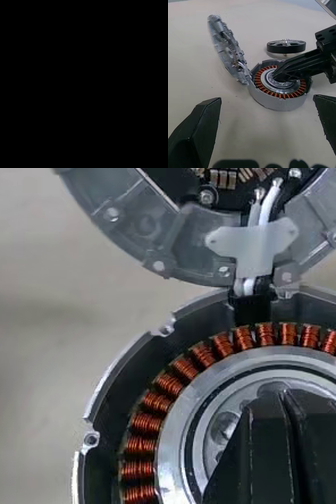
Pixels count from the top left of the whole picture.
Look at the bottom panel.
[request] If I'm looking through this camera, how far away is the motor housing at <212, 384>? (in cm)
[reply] 11.0
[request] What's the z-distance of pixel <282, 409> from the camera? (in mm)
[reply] 93
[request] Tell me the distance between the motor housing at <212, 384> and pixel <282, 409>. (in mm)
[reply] 22
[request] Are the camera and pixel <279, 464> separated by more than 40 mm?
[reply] Yep
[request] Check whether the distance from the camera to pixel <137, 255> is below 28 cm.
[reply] Yep
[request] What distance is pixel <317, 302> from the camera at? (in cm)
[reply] 11.8
